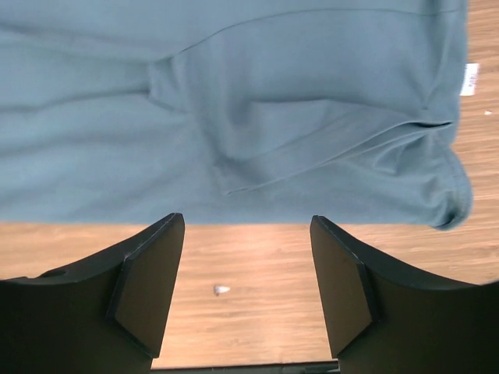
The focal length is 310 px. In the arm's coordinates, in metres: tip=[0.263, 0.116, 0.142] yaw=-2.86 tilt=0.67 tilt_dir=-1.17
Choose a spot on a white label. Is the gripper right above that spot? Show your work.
White label: pixel (472, 68)
Where the gripper would land: (262, 176)
Gap right in the image ≈ 0.169 m
Gap up in the image ≈ 0.093 m
Image right, in the arm's axes = (cos(yaw), sin(yaw)) = (cos(-2.86), sin(-2.86)) = (-0.961, -0.278)
Image up, in the arm's axes = (-sin(yaw), cos(yaw)) = (0.278, -0.961)
Move = gap right * image right + gap up * image up = 0.169 * (-0.961, -0.278) + 0.093 * (0.278, -0.961) = (-0.137, -0.136) m
Target = tip + move = (0.263, 0.116) + (-0.137, -0.136) = (0.126, -0.020) m
Length of the move = sqrt((-0.137)^2 + (-0.136)^2) = 0.193 m
Lined up (within 0.02 m)? 0.193 >= 0.02, so no
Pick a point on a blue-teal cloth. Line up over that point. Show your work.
Blue-teal cloth: pixel (212, 111)
Where the gripper would land: (262, 176)
Gap right in the image ≈ -0.045 m
Gap up in the image ≈ 0.058 m
Image right, in the arm's axes = (cos(yaw), sin(yaw)) = (cos(-2.86), sin(-2.86)) = (-0.961, -0.278)
Image up, in the arm's axes = (-sin(yaw), cos(yaw)) = (0.278, -0.961)
Move = gap right * image right + gap up * image up = -0.045 * (-0.961, -0.278) + 0.058 * (0.278, -0.961) = (0.059, -0.043) m
Target = tip + move = (0.263, 0.116) + (0.059, -0.043) = (0.322, 0.073) m
Length of the move = sqrt(0.059^2 + (-0.043)^2) = 0.073 m
Lined up already (within 0.02 m)? 0.073 >= 0.02, so no
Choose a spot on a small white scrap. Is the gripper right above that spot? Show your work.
Small white scrap: pixel (219, 290)
Where the gripper would land: (262, 176)
Gap right in the image ≈ -0.042 m
Gap up in the image ≈ -0.119 m
Image right, in the arm's axes = (cos(yaw), sin(yaw)) = (cos(-2.86), sin(-2.86)) = (-0.961, -0.278)
Image up, in the arm's axes = (-sin(yaw), cos(yaw)) = (0.278, -0.961)
Move = gap right * image right + gap up * image up = -0.042 * (-0.961, -0.278) + (-0.119) * (0.278, -0.961) = (0.007, 0.126) m
Target = tip + move = (0.263, 0.116) + (0.007, 0.126) = (0.270, 0.242) m
Length of the move = sqrt(0.007^2 + 0.126^2) = 0.126 m
Lined up (within 0.02 m)? 0.126 >= 0.02, so no
